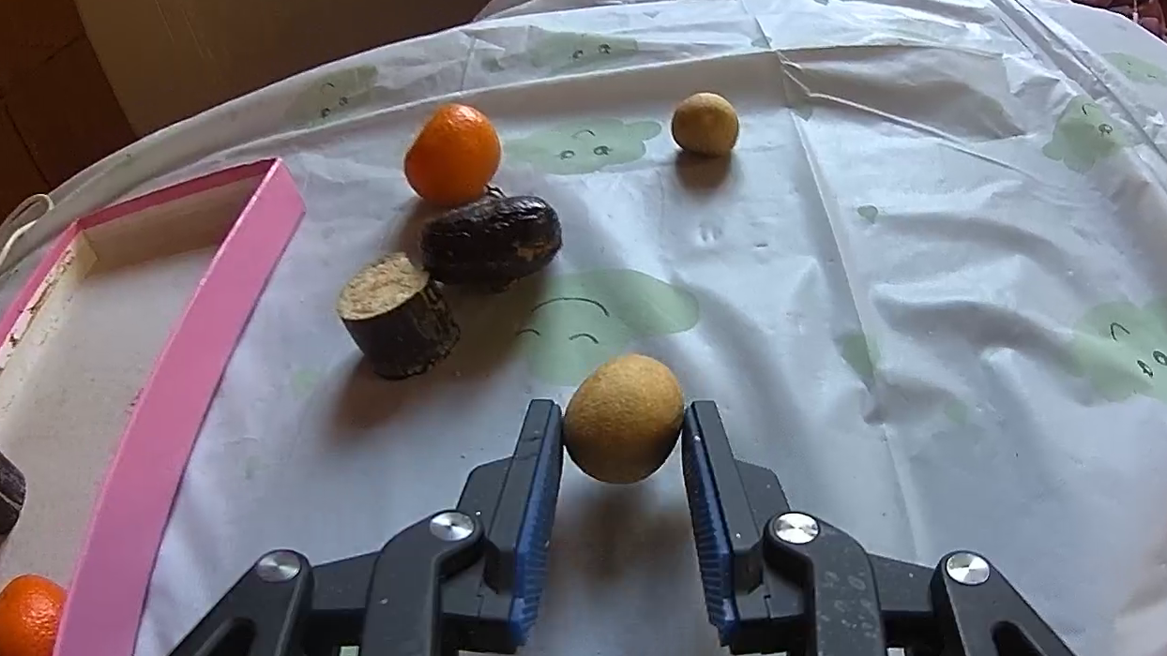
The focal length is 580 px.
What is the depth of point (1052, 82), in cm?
20.8
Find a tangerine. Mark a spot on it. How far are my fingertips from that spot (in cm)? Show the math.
Where the fingertips would meet: pixel (623, 426), depth: about 12.9 cm
Tangerine: pixel (454, 156), depth: about 21.0 cm
Forward = object depth - fingertip depth = 21.0 - 12.9 = 8.1 cm
Right of the fingertips: about -6.3 cm
Down from the fingertips: about -7.9 cm
Total distance = sqrt(forward^2 + right^2 + down^2) = sqrt(8.1^2 + (-6.3)^2 + (-7.9)^2) = 13.0 cm
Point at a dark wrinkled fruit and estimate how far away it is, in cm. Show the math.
Position in the image: (495, 240)
Opposite edges: (426, 268), (557, 217)
Apparent span = sqrt((557 - 426)^2 + (268 - 217)^2) = 141 px
True span: about 4.2 cm
Distance = focal length * true span / apparent span = 580 * 4.2 / 141 = 17.3 cm
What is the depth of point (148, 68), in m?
1.14
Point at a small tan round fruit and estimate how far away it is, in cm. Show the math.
Position in the image: (621, 425)
Opposite edges: (593, 476), (656, 361)
Apparent span = sqrt((656 - 593)^2 + (476 - 361)^2) = 131 px
True span: about 2.7 cm
Distance = focal length * true span / apparent span = 580 * 2.7 / 131 = 12.0 cm
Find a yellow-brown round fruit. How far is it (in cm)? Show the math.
Position in the image: (704, 126)
Opposite edges: (672, 124), (738, 124)
Apparent span = 738 - 672 = 66 px
True span: about 2.6 cm
Distance = focal length * true span / apparent span = 580 * 2.6 / 66 = 22.8 cm
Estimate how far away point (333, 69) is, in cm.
33.2
